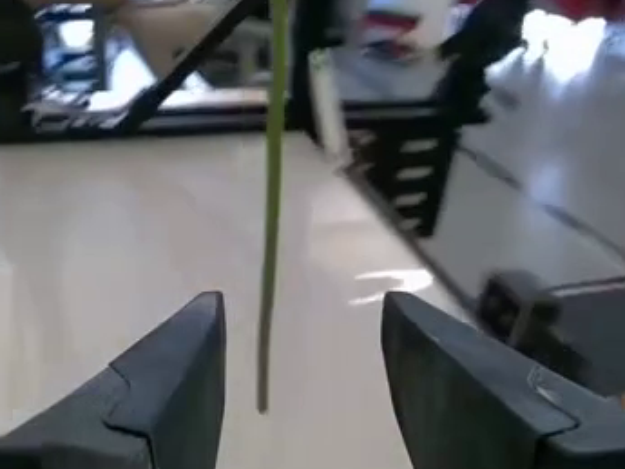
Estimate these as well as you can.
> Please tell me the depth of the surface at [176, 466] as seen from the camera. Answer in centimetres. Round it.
7 cm.
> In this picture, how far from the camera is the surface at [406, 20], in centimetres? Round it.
The camera is 417 cm from the surface at [406, 20].
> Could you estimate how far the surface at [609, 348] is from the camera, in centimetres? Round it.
The camera is 193 cm from the surface at [609, 348].
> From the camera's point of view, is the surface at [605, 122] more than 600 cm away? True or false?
false
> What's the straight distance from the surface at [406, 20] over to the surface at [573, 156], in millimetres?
About 1540 mm apart.
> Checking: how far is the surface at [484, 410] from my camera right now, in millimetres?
Around 72 mm.
